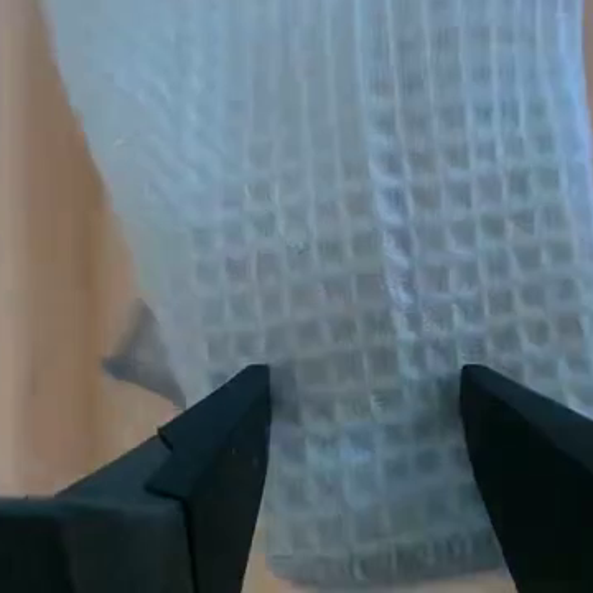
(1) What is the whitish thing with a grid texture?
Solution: It is a translucent sheet or bag of plastic-like material with a grid pattern.
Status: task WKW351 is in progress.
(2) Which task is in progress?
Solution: The task in progress is WKW351.
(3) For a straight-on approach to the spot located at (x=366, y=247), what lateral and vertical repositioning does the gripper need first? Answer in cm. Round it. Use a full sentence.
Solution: The lateral and vertical move bringing the gripper in line with the spot located at (x=366, y=247) is 0 cm to the left and 3 cm up.
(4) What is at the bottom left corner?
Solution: A black gripper finger
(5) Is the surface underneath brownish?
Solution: Yes, the surface underneath is a light brown, wood-like color.
